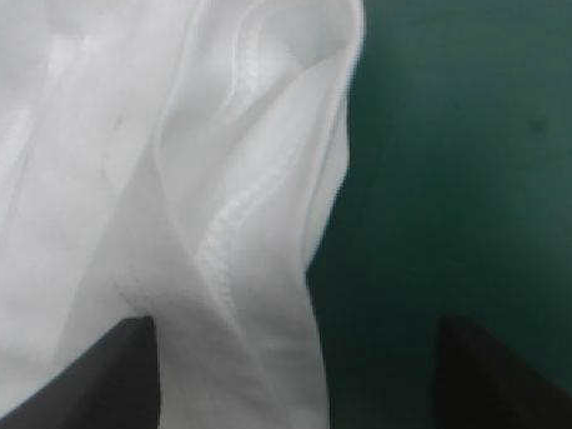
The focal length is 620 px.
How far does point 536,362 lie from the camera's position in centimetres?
13.7

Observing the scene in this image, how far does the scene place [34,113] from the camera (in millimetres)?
157

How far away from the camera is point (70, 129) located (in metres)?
0.151

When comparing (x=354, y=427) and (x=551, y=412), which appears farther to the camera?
(x=354, y=427)

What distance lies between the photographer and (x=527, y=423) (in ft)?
0.269

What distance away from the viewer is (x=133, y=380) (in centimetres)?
10.5

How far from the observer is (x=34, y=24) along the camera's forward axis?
15.7 centimetres

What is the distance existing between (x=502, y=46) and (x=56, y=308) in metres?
0.119

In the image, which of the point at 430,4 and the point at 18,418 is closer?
the point at 18,418

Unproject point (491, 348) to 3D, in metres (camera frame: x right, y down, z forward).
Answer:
(0.034, 0.022, 0.103)

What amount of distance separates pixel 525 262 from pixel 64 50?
4.82 inches

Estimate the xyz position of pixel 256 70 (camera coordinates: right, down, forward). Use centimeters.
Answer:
(-0.7, -3.2, 13.7)

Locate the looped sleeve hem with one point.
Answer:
(261,114)

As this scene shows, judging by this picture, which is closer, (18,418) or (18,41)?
(18,418)

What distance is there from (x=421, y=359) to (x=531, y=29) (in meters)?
0.077

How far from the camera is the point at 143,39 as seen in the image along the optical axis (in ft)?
0.471

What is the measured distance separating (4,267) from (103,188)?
0.032 meters

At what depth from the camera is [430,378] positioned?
143 millimetres
